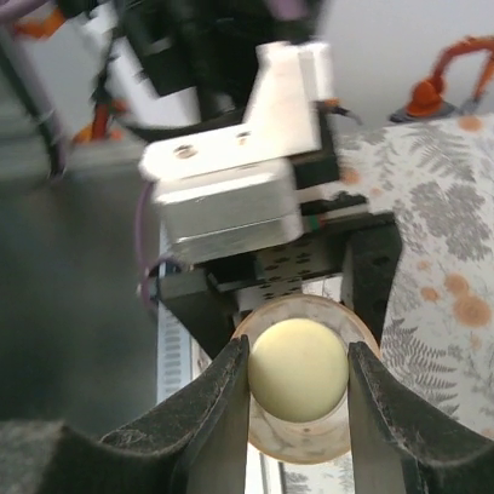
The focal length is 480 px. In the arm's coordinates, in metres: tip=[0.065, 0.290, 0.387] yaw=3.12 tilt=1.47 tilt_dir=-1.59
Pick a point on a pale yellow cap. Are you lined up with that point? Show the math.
Pale yellow cap: at (297, 367)
Going straight down, the gripper lands at: (301, 349)
Error right in the picture ≈ -0.001 m
Error up in the picture ≈ -0.011 m
Picture right, in the arm's axes = (cos(yaw), sin(yaw)) = (cos(3.12), sin(3.12)) = (-1.000, 0.022)
Picture up, in the arm's axes = (-sin(yaw), cos(yaw)) = (-0.022, -1.000)
Move = error right * picture right + error up * picture up = -0.001 * (-1.000, 0.022) + (-0.011) * (-0.022, -1.000) = (0.001, 0.011) m
Goal = tip + move = (0.065, 0.290) + (0.001, 0.011) = (0.066, 0.301) m
Distance to move = sqrt(0.001^2 + 0.011^2) = 0.011 m
Lined up (within 0.02 m)? 0.011 < 0.02, so yes
